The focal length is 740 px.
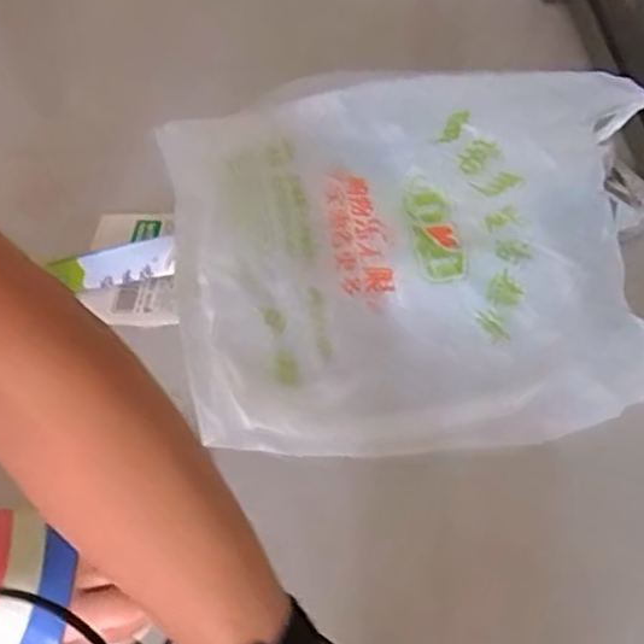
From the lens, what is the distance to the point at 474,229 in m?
0.605

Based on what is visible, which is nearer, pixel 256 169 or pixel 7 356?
pixel 7 356

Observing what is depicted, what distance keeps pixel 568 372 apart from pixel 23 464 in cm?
43.2

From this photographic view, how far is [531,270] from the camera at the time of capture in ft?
1.978

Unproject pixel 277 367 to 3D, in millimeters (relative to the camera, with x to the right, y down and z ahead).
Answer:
(-34, 35, 587)

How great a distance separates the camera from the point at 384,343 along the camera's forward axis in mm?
594

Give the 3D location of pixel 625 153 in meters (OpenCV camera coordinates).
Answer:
(0.315, -0.175, 0.749)

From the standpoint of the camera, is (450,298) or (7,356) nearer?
(7,356)

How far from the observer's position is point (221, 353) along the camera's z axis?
56.7 centimetres

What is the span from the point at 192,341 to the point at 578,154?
35.5 cm

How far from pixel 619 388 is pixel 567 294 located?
0.285ft

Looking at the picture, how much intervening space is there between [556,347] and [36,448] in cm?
43.1

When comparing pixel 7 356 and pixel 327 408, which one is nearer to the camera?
pixel 7 356

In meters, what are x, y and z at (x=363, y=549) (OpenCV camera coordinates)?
(0.031, 0.168, 0.550)

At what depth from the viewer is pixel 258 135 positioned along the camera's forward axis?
57.8cm

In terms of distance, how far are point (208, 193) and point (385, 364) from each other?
194 millimetres

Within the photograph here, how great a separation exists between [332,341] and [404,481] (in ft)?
0.404

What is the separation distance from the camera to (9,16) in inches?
72.22

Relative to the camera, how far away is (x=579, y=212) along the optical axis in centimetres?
60.8

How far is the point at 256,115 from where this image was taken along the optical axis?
0.586 m

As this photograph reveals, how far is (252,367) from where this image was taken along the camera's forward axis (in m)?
0.575
